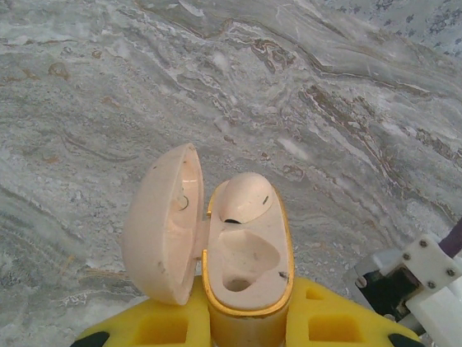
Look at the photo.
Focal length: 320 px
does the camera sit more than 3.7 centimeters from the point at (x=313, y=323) Yes.
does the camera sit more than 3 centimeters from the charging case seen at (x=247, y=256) Yes.
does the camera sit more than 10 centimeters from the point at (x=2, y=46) Yes.
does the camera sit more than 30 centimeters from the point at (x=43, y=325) No.
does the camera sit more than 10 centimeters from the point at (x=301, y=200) Yes.
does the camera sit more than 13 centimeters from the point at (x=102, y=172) Yes.
